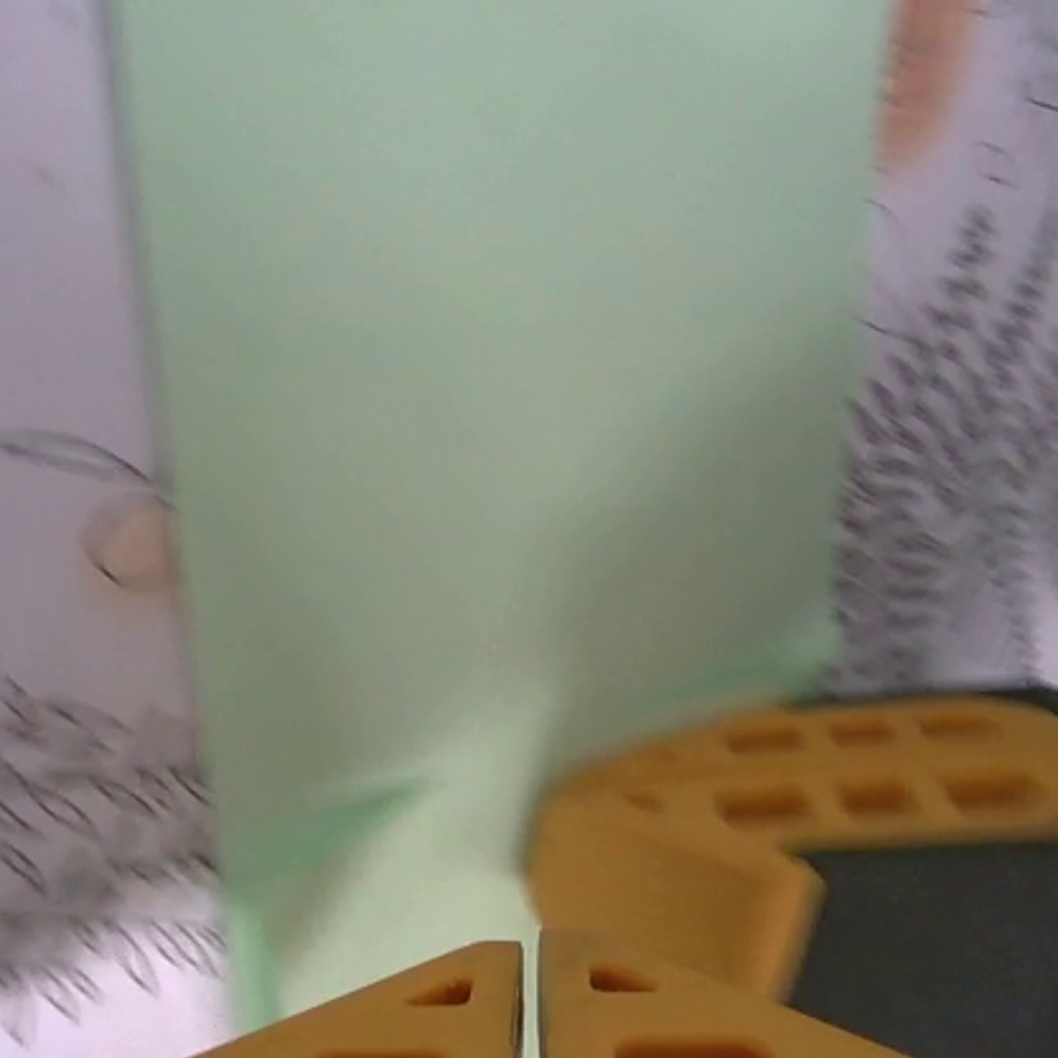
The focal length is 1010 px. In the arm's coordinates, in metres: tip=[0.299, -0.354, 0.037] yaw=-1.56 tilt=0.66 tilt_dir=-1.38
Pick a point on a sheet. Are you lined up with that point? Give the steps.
Sheet: at (497, 382)
Going straight down, the gripper lands at: (381, 855)
Error right in the picture ~ 0.017 m
Error up in the picture ~ 0.052 m
Picture right, in the arm's axes = (cos(yaw), sin(yaw)) = (cos(-1.56), sin(-1.56)) = (0.011, -1.000)
Picture up, in the arm's axes = (-sin(yaw), cos(yaw)) = (1.000, 0.011)
Move = error right * picture right + error up * picture up = 0.017 * (0.011, -1.000) + 0.052 * (1.000, 0.011) = (0.052, -0.016) m
Target = tip + move = (0.299, -0.354) + (0.052, -0.016) = (0.351, -0.370) m
Distance to move = sqrt(0.052**2 + (-0.016)**2) = 0.054 m
Lined up (within 0.02 m)? 0.054 >= 0.02, so no
